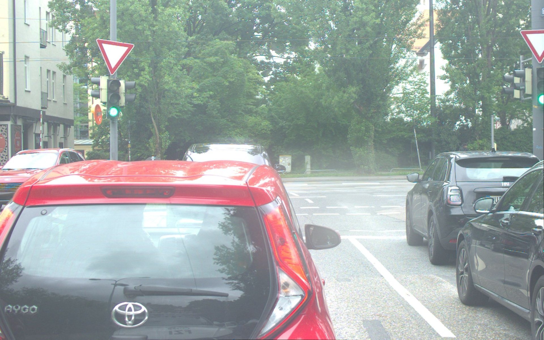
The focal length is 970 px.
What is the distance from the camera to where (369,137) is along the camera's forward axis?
173 feet

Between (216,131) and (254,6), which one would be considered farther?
(254,6)

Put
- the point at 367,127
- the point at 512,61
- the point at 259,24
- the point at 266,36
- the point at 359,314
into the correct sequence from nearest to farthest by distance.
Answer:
1. the point at 359,314
2. the point at 367,127
3. the point at 512,61
4. the point at 259,24
5. the point at 266,36

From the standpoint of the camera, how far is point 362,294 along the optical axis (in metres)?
10.3

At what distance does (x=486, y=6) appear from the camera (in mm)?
60189

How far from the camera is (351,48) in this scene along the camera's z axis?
49728 millimetres

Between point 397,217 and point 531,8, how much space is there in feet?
125

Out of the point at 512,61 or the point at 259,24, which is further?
the point at 259,24

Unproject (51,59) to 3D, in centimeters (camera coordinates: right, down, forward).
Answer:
(-1605, -778, 7127)

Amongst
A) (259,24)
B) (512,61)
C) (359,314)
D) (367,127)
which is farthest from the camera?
(259,24)

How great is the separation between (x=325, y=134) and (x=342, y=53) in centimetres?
1010

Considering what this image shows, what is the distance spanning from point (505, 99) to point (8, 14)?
1227 inches

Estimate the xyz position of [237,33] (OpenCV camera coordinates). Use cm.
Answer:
(-250, -1002, 7377)

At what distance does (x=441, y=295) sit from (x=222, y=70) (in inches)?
2007

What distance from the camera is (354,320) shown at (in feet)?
29.2

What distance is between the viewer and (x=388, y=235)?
1741 cm

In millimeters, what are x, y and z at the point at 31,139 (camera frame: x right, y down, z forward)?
(-15177, -1696, 61666)

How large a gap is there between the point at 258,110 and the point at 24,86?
14716mm

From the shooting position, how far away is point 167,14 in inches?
2046

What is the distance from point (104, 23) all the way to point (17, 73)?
31.8 feet

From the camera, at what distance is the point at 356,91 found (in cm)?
5127

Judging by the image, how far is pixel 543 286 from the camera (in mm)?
6971

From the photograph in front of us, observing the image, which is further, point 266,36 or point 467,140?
point 266,36
